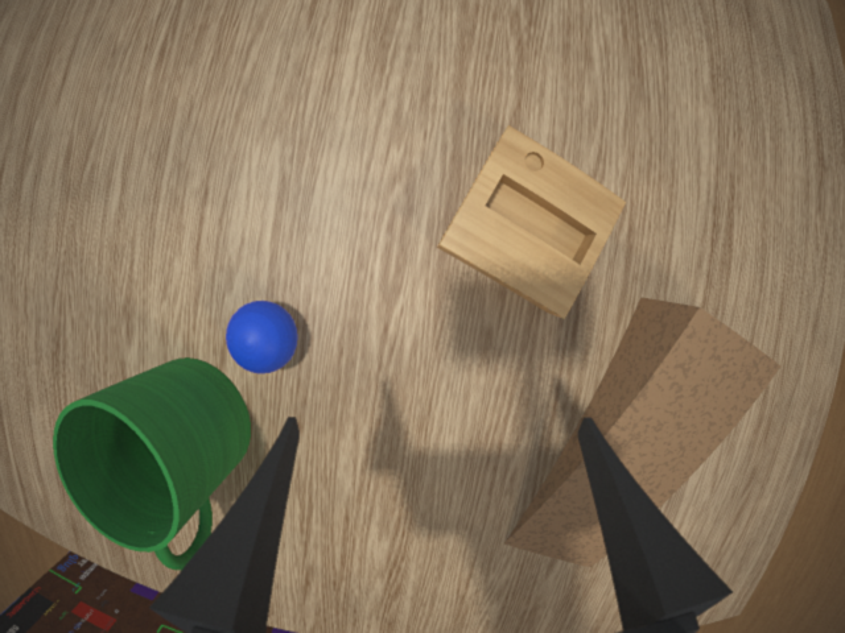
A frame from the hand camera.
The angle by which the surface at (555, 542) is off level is 18°.
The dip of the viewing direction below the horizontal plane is 83°.
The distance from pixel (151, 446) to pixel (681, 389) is 27.7cm.
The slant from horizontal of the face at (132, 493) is 90°.
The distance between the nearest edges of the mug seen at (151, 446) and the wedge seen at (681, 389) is 19.5cm.
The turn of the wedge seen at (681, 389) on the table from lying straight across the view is 65°.
